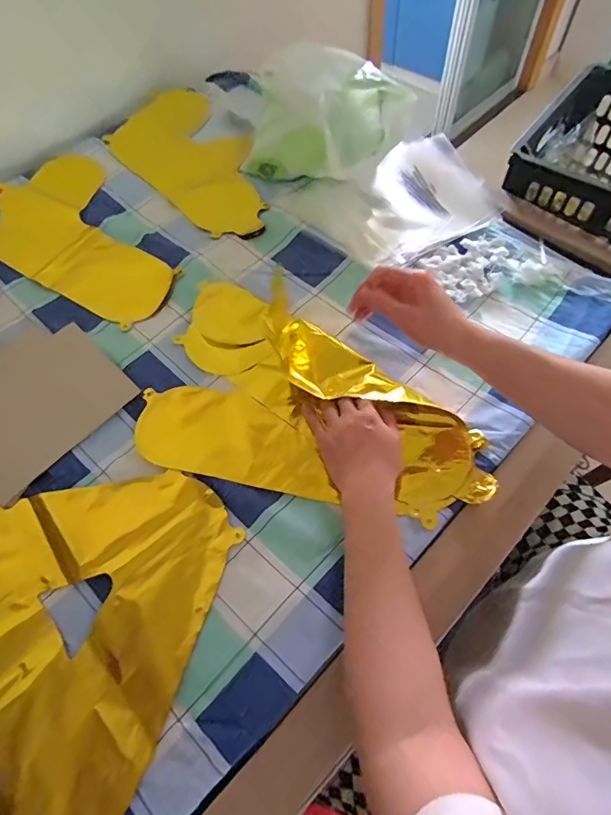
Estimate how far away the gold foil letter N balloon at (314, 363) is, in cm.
51.7
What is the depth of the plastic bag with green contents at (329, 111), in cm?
68.3
